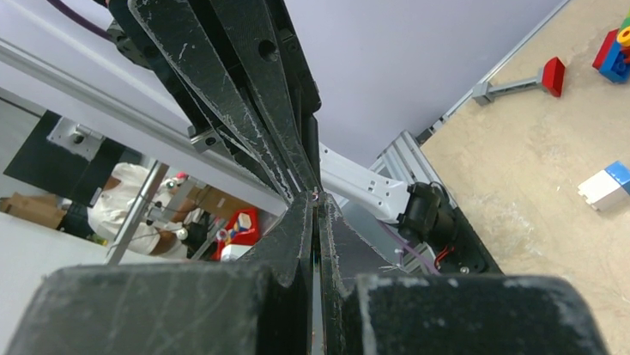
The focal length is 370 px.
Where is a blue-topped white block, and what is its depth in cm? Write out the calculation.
Position in the image: (612, 185)
Edge pixels: (600, 171), (618, 202)
Size in the image = √((618 - 600)² + (202 - 171)²) = 36 px
Physical size ≈ 4.5 cm
Depth = focal length · physical size / size in the image = 370 · 4.5 / 36 = 46.2 cm
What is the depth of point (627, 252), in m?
0.460
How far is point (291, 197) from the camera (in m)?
0.159
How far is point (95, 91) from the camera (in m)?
0.683
